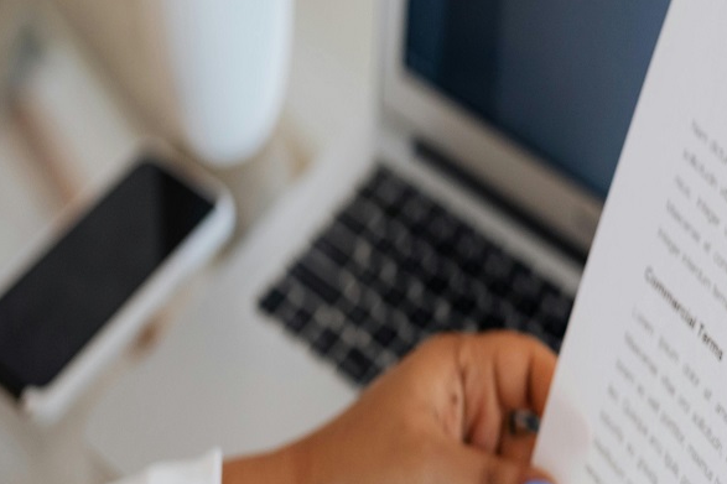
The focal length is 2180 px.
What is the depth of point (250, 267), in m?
0.927
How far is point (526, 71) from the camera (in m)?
0.889
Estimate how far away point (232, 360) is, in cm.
90.4
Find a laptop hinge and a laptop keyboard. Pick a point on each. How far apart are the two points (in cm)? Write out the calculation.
Laptop hinge: at (498, 201), depth ≈ 94.4 cm
Laptop keyboard: at (404, 281), depth ≈ 92.1 cm
Offset across the image ≈ 5.2 cm
Depth offset = 94.4 - 92.1 = 2.3 cm
Distance = √(offset across the image² + depth offset²) = √(5.2² + 2.3²) = 5.7 cm
